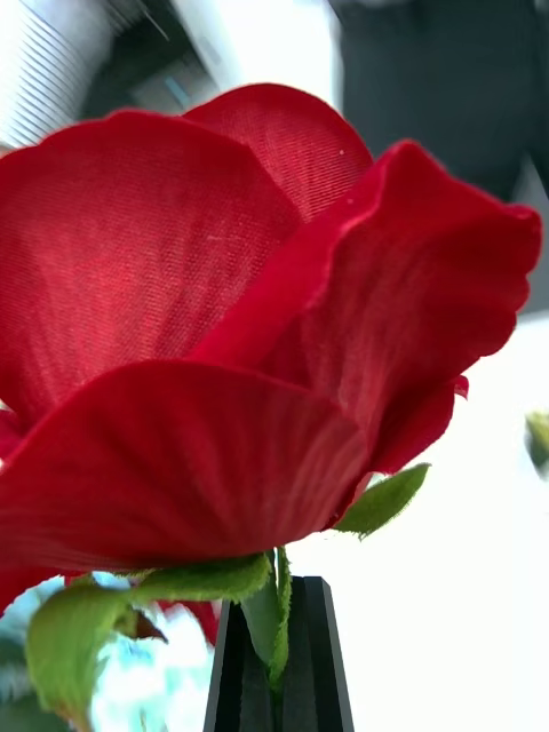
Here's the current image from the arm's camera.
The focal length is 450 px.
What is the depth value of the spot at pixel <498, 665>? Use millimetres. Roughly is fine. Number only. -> 289
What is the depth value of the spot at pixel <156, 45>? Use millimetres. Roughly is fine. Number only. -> 1410
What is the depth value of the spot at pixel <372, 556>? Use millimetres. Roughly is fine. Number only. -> 367
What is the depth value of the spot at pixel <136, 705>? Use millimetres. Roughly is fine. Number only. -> 263
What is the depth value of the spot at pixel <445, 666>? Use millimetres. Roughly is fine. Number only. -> 302
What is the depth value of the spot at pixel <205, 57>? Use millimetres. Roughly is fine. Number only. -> 1573
